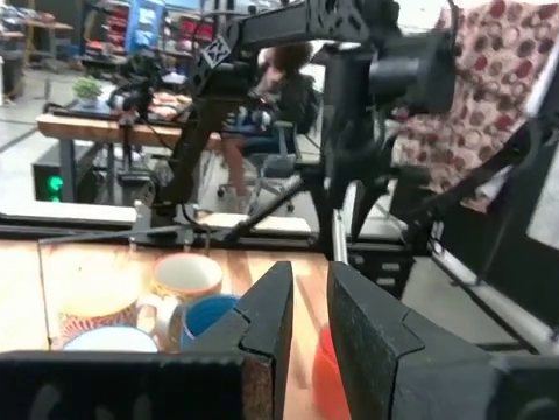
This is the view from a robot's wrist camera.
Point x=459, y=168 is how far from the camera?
2.71 m
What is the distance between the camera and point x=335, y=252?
0.82 m
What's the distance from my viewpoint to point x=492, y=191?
2.54 m
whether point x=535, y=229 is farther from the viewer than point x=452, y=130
no
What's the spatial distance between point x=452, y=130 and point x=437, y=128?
0.15 m
